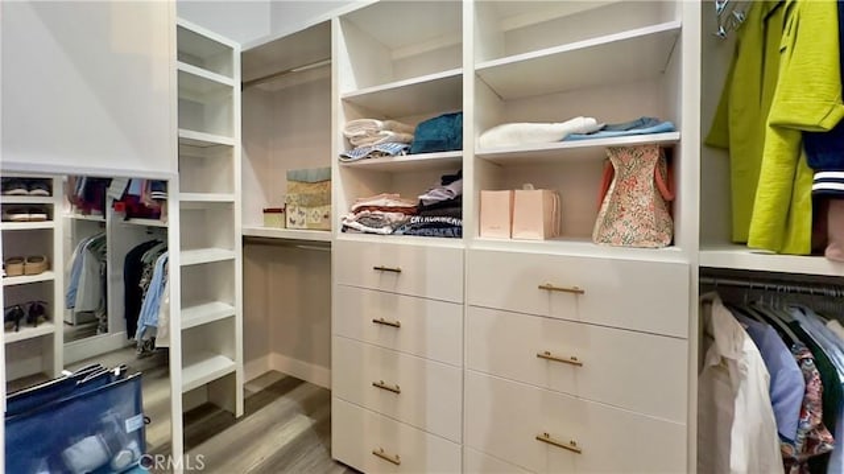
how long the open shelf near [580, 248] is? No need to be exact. In real life, the open shelf near [580, 248] is about 2ft long.
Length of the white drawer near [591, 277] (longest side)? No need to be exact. The estimate for the length of the white drawer near [591, 277] is 2ft.
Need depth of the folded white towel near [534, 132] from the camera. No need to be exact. The distance between the lens and the folded white towel near [534, 132] is 5ft.
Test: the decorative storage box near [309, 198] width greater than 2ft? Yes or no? No
